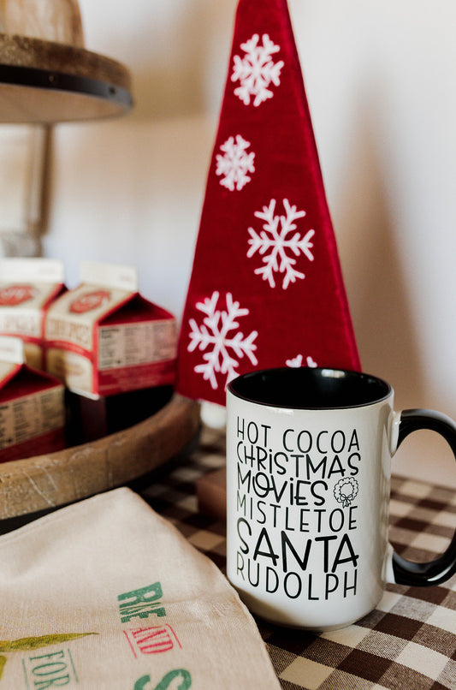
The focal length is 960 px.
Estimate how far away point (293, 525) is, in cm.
45.9
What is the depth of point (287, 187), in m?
0.573
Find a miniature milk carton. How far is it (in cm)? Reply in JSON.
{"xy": [109, 335], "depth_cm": 62.6}
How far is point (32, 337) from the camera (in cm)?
67.2
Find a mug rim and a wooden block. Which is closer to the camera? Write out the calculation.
Mug rim: at (310, 373), depth ≈ 51.8 cm
Wooden block: at (213, 494), depth ≈ 58.2 cm
Comparison: 51.8 < 58.2
Closer: mug rim
